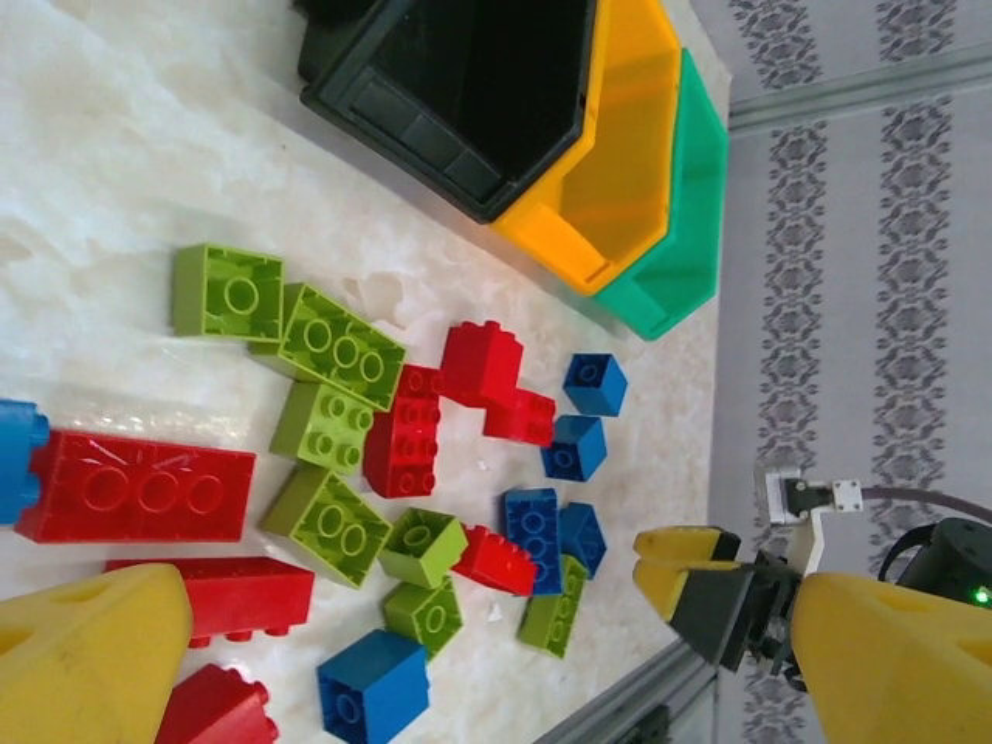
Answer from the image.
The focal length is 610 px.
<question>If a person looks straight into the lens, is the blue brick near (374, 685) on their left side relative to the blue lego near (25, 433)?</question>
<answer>Yes</answer>
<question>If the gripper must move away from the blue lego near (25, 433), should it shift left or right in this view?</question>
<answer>Right</answer>
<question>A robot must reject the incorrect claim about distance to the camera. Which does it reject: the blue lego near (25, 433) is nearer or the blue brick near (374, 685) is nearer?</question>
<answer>The blue brick is nearer</answer>
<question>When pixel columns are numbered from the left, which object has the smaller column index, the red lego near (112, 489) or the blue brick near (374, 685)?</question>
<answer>The red lego</answer>
